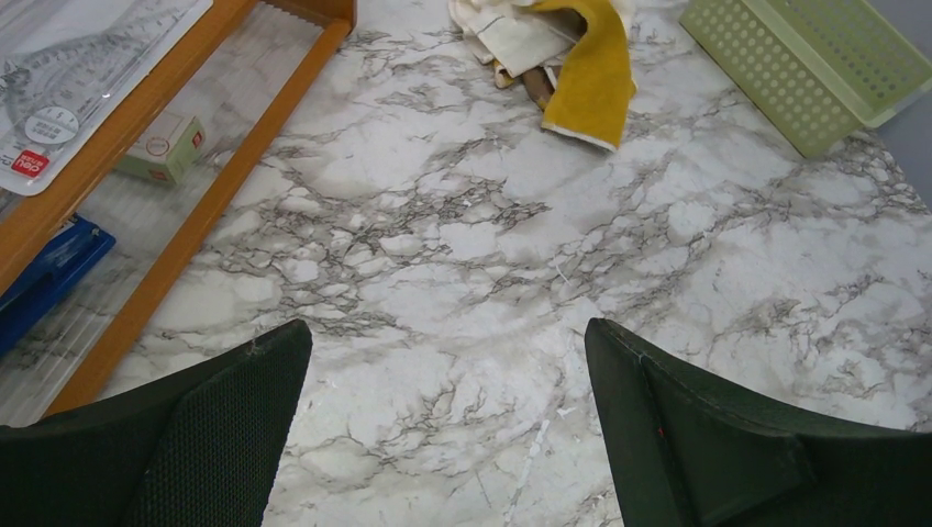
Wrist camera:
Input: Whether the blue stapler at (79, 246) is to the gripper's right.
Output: no
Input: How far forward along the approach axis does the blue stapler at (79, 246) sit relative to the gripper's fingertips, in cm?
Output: 16.5 centimetres
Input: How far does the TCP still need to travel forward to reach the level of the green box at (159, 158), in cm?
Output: 23.5 centimetres
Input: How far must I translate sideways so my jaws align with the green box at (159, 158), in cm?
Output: left: 24.3 centimetres
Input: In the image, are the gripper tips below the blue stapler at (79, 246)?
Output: yes
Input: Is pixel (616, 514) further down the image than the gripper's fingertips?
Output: yes
